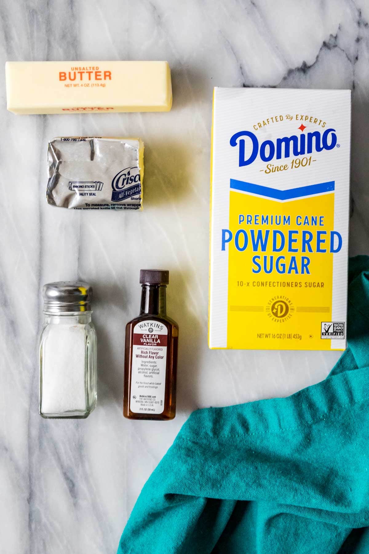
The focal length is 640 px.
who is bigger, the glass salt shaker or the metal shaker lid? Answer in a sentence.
That's the glass salt shaker.
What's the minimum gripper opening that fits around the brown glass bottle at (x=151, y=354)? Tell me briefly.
Looks like 3.7 cm.
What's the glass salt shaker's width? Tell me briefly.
Probably around 4.1 cm.
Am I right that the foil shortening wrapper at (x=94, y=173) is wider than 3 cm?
Yes.
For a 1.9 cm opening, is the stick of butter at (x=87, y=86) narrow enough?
No.
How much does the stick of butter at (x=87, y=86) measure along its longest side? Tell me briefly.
Around 11.8 cm, longest side.
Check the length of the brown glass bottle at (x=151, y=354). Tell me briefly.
Roughly 10.9 cm at its longest.
